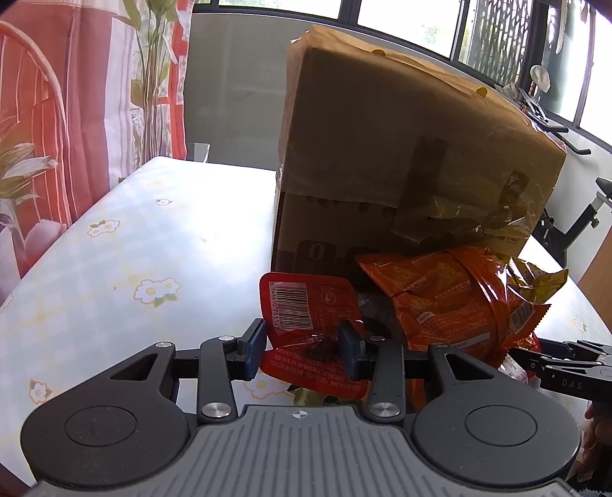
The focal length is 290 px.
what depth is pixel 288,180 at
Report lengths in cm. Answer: The depth is 21.9 cm.
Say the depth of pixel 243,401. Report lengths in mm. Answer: I'd say 178 mm.
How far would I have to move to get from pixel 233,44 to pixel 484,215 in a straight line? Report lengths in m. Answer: Around 1.420 m, point to point.
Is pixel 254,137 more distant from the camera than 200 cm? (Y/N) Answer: N.
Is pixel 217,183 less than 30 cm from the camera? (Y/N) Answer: N.
